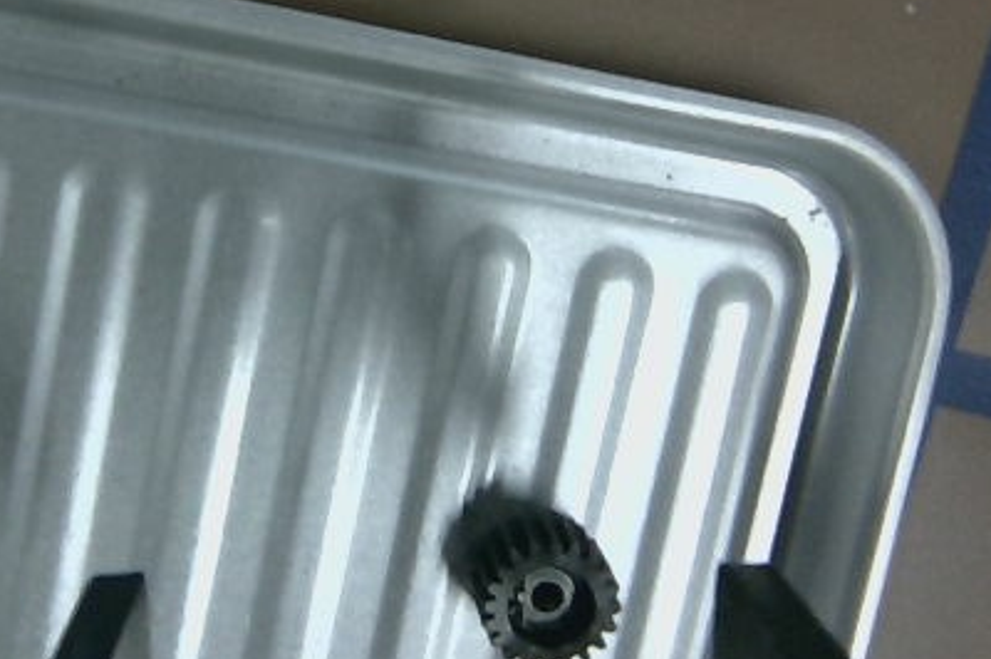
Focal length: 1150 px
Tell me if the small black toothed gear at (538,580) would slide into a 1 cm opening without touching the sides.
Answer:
No.
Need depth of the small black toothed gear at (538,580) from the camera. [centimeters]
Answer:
17.9 cm.
